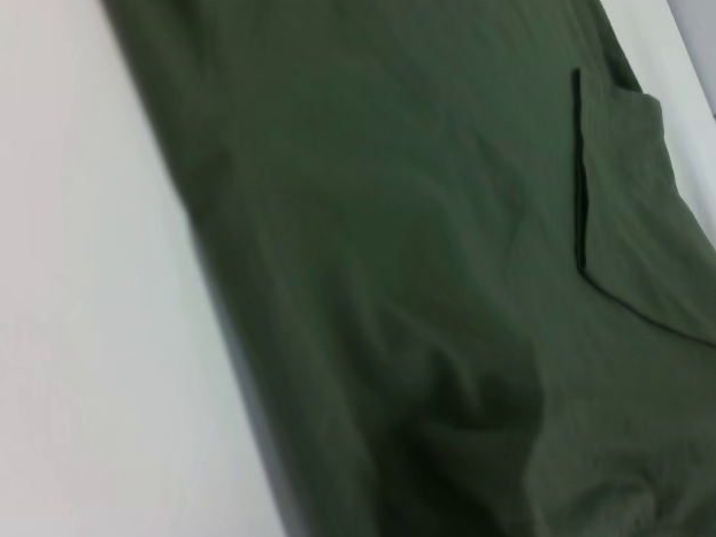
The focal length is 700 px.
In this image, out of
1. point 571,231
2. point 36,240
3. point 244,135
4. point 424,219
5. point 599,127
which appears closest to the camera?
point 36,240

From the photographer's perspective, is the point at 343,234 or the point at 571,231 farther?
the point at 571,231

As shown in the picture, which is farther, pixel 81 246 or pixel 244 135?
pixel 244 135

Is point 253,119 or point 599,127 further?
point 599,127

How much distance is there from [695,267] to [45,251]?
50.1cm

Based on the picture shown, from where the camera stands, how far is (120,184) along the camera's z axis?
0.18 metres

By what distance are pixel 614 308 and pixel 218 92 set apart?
0.28 m

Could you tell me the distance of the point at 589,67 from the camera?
0.51 meters

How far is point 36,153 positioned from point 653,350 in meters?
0.38

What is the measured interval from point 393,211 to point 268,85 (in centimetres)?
6.8

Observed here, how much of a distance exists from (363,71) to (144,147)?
0.401 ft

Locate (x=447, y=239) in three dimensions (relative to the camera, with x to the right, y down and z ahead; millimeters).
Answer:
(37, -12, 289)

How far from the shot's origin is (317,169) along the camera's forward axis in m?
0.25

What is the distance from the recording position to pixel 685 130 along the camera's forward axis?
0.70 m

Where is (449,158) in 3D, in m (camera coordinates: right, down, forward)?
(0.042, -0.051, 0.323)

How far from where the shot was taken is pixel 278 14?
0.26 m

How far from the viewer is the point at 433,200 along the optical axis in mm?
292

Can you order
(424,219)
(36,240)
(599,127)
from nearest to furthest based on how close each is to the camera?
1. (36,240)
2. (424,219)
3. (599,127)

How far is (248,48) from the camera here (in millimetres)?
238

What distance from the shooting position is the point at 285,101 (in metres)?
0.24

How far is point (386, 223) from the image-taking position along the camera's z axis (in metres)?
0.27

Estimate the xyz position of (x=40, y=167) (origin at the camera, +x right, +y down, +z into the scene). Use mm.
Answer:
(-76, -24, 169)

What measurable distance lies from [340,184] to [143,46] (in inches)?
3.25
